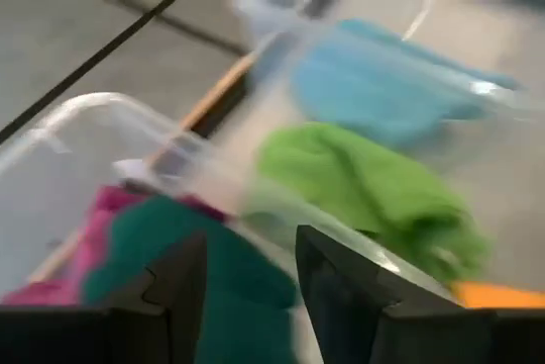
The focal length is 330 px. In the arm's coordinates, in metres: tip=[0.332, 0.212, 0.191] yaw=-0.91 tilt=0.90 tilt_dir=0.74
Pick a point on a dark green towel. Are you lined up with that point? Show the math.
Dark green towel: at (223, 278)
Going straight down, the gripper lands at: (260, 287)
Offset right in the picture ≈ -0.017 m
Offset up in the picture ≈ 0.003 m
Picture right, in the arm's axes = (cos(yaw), sin(yaw)) = (cos(-0.91), sin(-0.91)) = (0.614, -0.790)
Picture up, in the arm's axes = (-sin(yaw), cos(yaw)) = (0.790, 0.614)
Move = offset right * picture right + offset up * picture up = -0.017 * (0.614, -0.790) + 0.003 * (0.790, 0.614) = (-0.008, 0.015) m
Target = tip + move = (0.332, 0.212) + (-0.008, 0.015) = (0.324, 0.227) m
Length of the move = sqrt((-0.008)^2 + 0.015^2) = 0.017 m
Lined up (within 0.02 m)? 0.017 < 0.02, so yes
